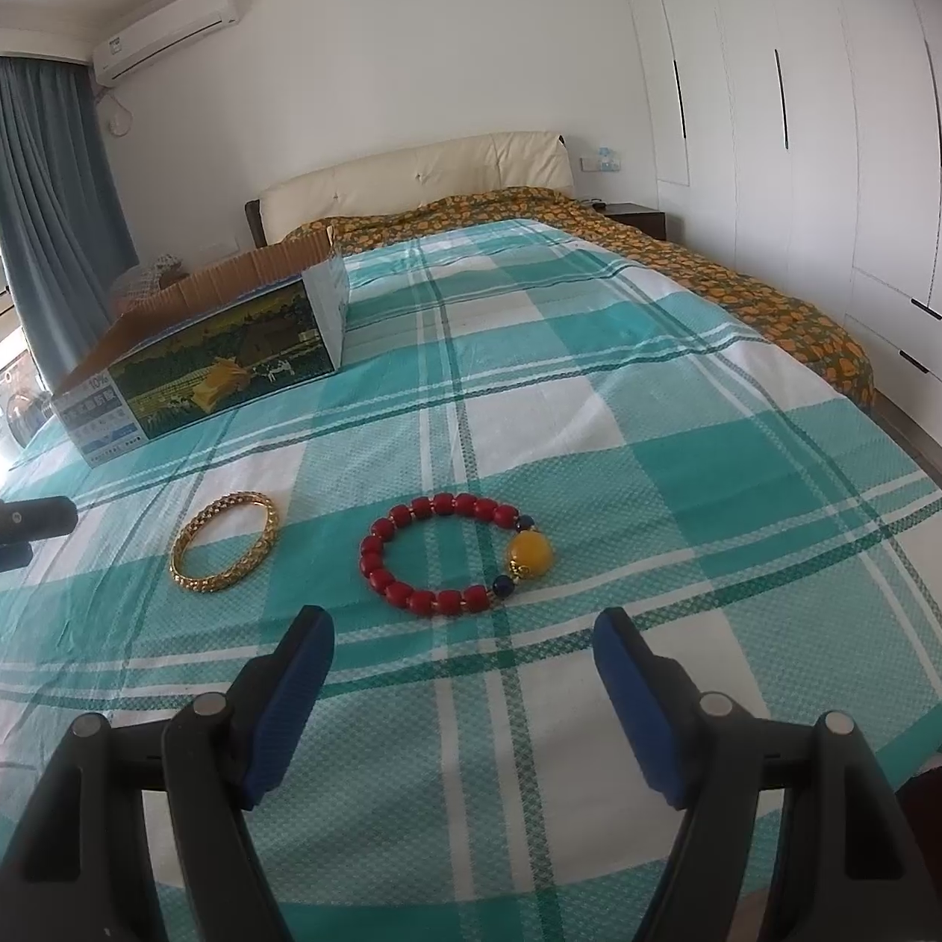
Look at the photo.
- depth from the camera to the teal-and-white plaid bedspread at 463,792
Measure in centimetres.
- Looks like 11.3 cm.
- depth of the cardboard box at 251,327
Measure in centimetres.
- Looks like 29.7 cm.
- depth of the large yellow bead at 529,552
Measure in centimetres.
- Looks like 16.3 cm.
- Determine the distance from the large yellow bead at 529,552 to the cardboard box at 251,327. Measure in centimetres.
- Roughly 26.4 cm in a straight line.
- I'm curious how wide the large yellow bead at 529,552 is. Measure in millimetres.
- About 17 mm.
